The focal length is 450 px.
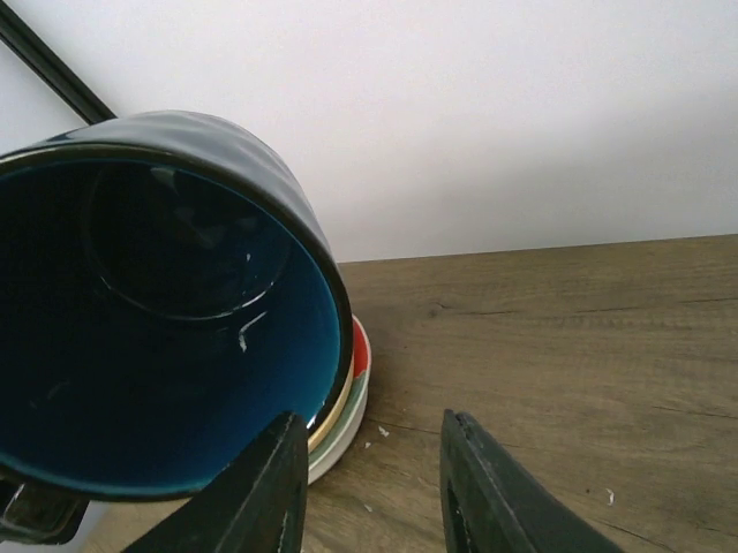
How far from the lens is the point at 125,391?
5.02 inches

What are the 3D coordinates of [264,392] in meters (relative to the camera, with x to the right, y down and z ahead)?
(-0.029, 0.033, 0.127)

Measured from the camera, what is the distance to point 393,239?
1.964ft

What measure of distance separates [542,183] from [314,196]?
29.6 cm

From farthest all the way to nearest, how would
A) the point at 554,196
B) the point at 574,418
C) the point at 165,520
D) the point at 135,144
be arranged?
the point at 554,196 > the point at 574,418 > the point at 135,144 > the point at 165,520

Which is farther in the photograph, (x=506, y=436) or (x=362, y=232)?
(x=362, y=232)

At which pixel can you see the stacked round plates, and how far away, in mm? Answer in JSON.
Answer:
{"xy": [355, 386], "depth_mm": 434}

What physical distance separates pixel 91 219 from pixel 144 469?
0.252 ft

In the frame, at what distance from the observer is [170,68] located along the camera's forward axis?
1.734 ft

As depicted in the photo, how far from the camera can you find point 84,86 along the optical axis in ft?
2.06

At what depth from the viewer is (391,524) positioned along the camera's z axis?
1.203ft

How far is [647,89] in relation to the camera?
0.32 metres

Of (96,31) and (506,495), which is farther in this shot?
(96,31)

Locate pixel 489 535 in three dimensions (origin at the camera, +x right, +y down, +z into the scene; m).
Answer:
(0.017, 0.036, 0.063)

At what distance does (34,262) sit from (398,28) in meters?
0.34

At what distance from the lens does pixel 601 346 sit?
373 millimetres

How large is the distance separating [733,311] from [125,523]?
0.68 m

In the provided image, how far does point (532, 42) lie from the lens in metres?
0.33
